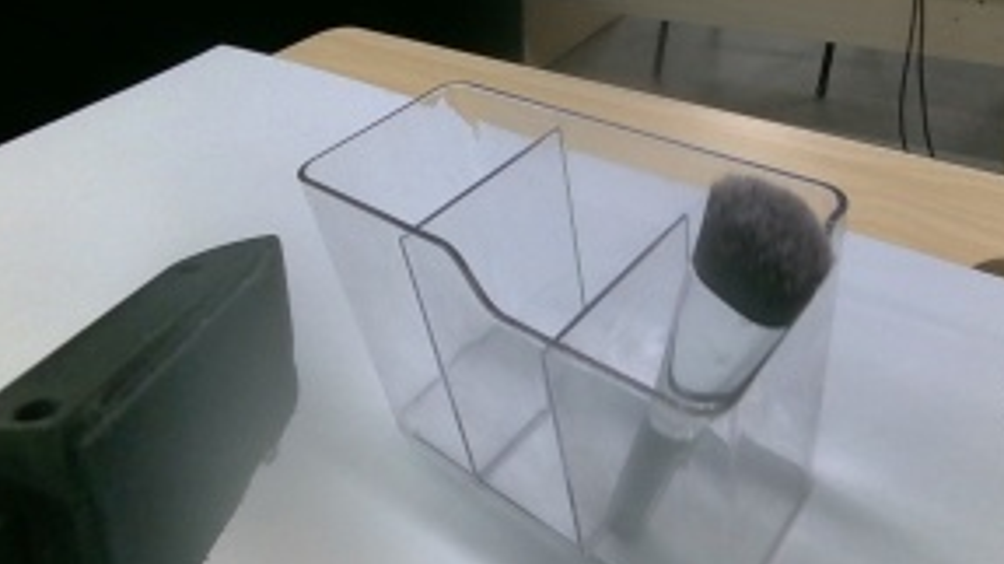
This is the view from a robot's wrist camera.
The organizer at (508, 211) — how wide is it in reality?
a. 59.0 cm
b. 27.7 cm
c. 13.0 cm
c
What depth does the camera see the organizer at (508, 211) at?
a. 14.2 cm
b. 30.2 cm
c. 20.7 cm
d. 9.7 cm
c
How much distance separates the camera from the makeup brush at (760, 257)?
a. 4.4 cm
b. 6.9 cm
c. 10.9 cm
c
